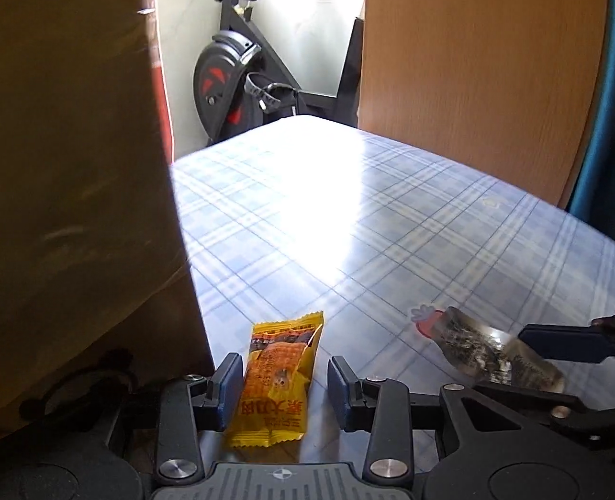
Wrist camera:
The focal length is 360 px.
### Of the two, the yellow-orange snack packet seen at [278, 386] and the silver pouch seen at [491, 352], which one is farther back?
The silver pouch.

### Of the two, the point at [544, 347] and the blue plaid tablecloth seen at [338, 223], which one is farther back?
The blue plaid tablecloth seen at [338, 223].

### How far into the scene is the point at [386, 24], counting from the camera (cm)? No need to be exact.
39cm.

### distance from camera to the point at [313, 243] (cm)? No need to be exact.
25cm.

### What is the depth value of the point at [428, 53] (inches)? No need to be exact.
15in.

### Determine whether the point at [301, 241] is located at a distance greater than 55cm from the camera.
No.

